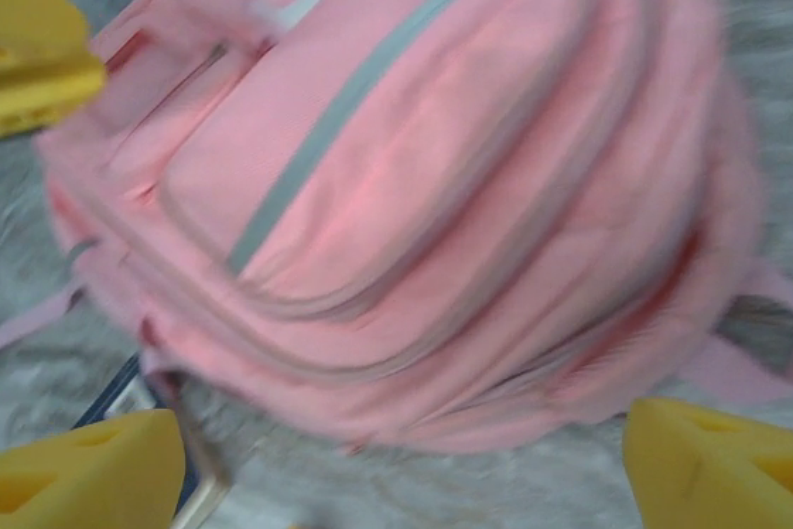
Taking the thick dark blue book at <130, 391> as the fixed target, in which direction, right or left, must the bag at <407, 177> travel within the frame?
left
In this photo, which way must the thick dark blue book at <130, 391> travel vertically to reach the bag at <407, 177>: up or down?
up
Destination is the bag at <407, 177>. Moving the thick dark blue book at <130, 391> there: closer to the camera or farther from the camera?
closer
